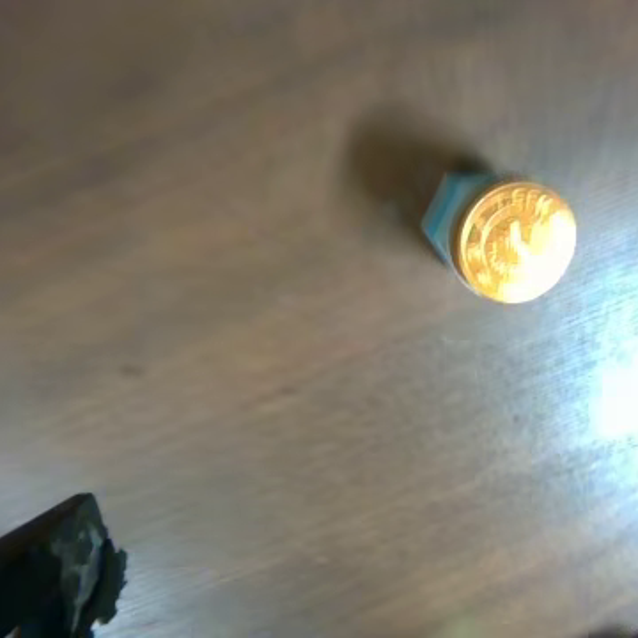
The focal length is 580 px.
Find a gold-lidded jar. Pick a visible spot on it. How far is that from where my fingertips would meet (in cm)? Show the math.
Where the fingertips would meet: pixel (355, 528), depth ≈ 9.5 cm
Gold-lidded jar: pixel (497, 227), depth ≈ 18.0 cm
Ahead = object depth - fingertip depth = 18.0 - 9.5 = 8.5 cm
Right of the fingertips ≈ 4.4 cm
Down from the fingertips ≈ -6.3 cm
Total distance = √(ahead² + right² + down²) = √(8.5² + 4.4² + (-6.3)²) = 11.5 cm
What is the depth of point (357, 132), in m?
0.217
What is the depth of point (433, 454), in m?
0.263
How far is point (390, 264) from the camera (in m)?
0.234
